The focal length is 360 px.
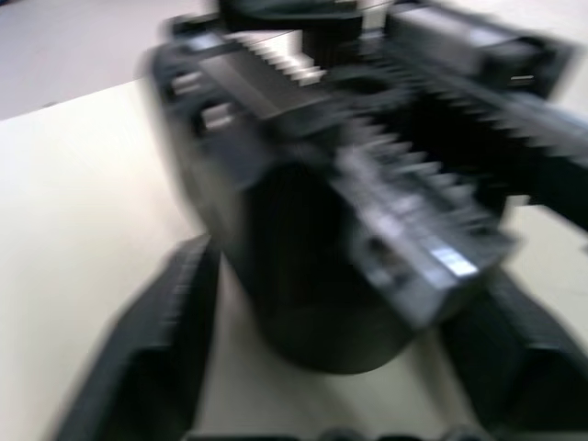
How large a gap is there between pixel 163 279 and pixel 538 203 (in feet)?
0.230

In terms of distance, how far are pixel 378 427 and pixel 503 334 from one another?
3.3 cm

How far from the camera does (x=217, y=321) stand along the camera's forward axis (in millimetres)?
92

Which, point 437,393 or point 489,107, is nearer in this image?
point 489,107

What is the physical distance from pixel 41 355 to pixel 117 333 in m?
0.041

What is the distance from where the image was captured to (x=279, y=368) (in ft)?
0.281

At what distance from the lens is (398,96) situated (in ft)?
0.215

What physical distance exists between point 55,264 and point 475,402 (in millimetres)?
115

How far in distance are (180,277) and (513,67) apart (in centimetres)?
7.3

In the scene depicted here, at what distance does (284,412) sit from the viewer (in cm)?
7.8

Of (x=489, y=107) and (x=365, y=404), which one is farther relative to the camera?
(x=365, y=404)

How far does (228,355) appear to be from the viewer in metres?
0.087

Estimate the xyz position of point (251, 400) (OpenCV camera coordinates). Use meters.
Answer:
(-0.009, 0.041, 0.080)

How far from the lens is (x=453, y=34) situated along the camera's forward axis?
68 millimetres

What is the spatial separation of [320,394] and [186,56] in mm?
79

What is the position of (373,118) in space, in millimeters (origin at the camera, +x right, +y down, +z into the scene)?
(14, -17, 63)

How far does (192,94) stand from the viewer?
0.067m

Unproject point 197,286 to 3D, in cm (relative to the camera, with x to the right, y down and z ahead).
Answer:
(-1.9, 1.4, 7.2)

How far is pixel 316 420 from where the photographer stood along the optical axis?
0.255 feet

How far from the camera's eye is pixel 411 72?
6.9cm
